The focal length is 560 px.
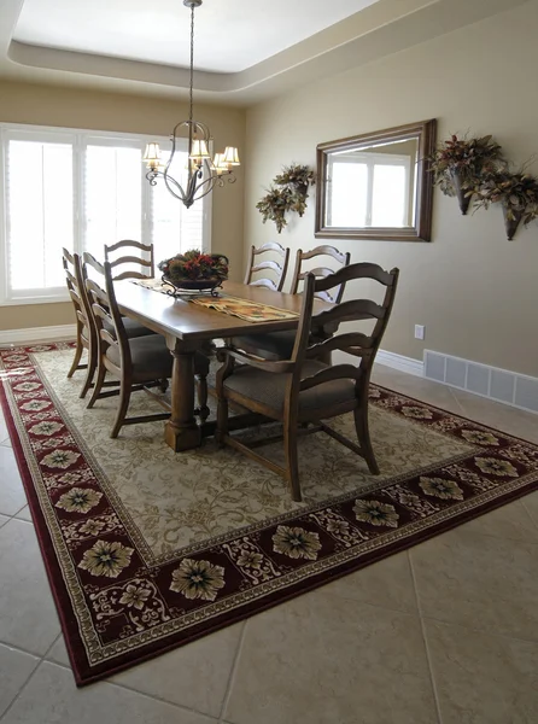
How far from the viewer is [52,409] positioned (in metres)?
3.58

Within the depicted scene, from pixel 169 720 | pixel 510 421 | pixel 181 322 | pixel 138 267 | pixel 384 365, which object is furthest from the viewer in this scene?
pixel 138 267

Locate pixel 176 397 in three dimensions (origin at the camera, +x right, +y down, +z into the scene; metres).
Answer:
(-0.48, 0.19, 2.94)

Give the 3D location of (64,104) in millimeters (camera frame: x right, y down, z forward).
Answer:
(-1982, -2496, 5457)

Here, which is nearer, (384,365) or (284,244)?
(384,365)

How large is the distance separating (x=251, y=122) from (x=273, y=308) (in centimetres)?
403

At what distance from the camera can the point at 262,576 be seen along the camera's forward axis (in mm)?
1940

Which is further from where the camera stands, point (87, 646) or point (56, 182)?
point (56, 182)

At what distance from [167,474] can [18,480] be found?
0.68 m

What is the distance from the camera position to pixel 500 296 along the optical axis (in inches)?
154

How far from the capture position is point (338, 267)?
5.26 metres

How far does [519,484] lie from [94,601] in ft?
6.41

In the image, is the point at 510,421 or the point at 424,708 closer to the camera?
the point at 424,708

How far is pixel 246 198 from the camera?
6.67 metres

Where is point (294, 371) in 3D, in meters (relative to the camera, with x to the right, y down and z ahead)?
(0.11, 0.04, 2.39)

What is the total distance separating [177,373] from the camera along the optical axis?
2.90 meters

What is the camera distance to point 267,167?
20.4 ft

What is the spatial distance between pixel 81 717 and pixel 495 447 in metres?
2.47

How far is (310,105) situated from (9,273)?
3355 millimetres

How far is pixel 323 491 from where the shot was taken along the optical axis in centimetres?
257

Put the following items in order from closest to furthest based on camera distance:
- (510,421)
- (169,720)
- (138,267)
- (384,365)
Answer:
(169,720) → (510,421) → (384,365) → (138,267)

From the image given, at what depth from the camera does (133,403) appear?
3701 mm

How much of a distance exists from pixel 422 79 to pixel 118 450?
11.6ft
